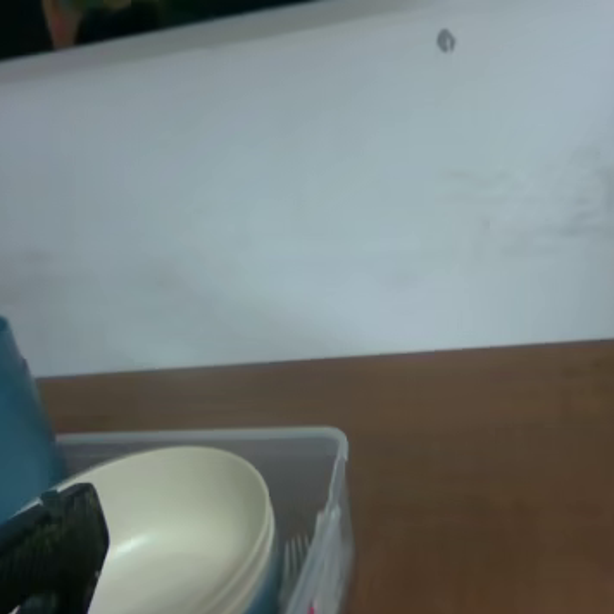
Q: Does the container at (297, 456) lie on the left-hand or right-hand side of the gripper?
A: left
Q: What depth would a depth sensor at the camera report for the container at (297, 456)?
A: 37.9 cm
